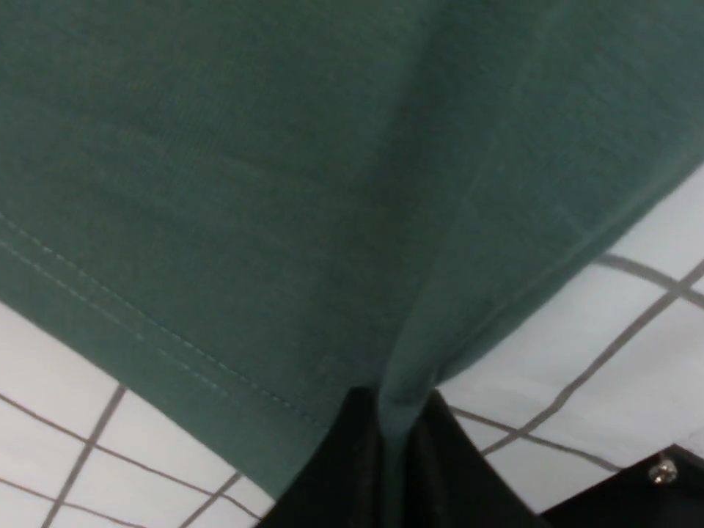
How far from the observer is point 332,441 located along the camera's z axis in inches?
3.72

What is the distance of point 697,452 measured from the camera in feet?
0.538

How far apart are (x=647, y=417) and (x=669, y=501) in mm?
31

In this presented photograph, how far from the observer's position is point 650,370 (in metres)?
0.146

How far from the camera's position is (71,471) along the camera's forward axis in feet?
0.678

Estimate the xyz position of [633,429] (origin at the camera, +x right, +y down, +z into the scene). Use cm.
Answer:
(6.9, 4.1, 16.0)

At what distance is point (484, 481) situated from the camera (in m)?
0.083

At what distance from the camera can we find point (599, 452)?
167 millimetres

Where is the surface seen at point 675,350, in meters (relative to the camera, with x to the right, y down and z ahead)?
(0.070, 0.019, 0.141)

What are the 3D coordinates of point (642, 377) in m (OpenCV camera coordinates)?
(0.066, 0.026, 0.147)

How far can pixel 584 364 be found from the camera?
0.477 ft

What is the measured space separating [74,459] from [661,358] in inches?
6.51

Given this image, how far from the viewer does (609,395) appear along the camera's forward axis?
0.498ft

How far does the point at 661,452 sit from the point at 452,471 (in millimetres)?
106

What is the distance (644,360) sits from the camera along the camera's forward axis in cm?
14.4

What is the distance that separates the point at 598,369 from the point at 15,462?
17.5 cm
